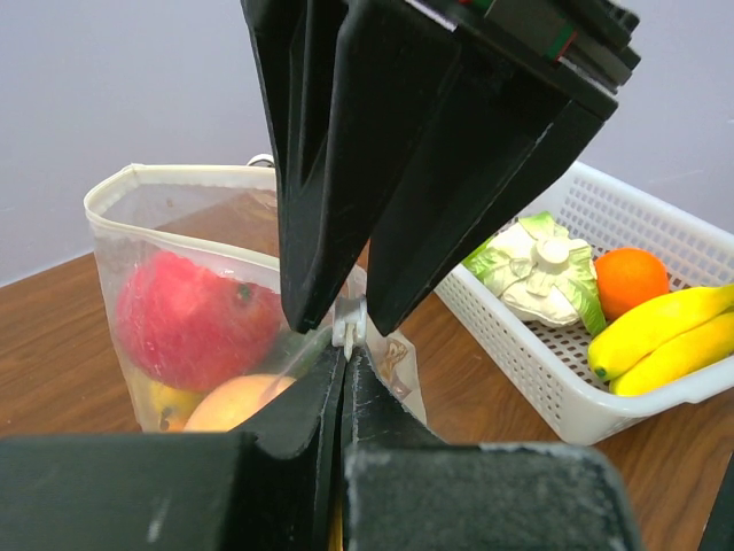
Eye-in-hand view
Input: Seen from the camera, does reaching the orange at (x=629, y=279) from its left put the hand between the zipper at (x=350, y=333) and the orange at (x=629, y=279)?
A: no B: yes
Output: B: yes
Input: If both were the same real size, which would look smaller in the photo: the zipper at (x=350, y=333) or the cabbage at (x=533, y=270)?
A: the zipper B: the cabbage
Output: B: the cabbage
Input: If the orange at (x=629, y=279) is dragged toward the zipper at (x=350, y=333), which side of the orange at (x=629, y=279) leads, left or right?
A: left B: right
Output: A: left
Input: Someone says the zipper at (x=350, y=333) is farther from the camera than the cabbage at (x=533, y=270). Are they right?
A: yes B: no
Output: B: no
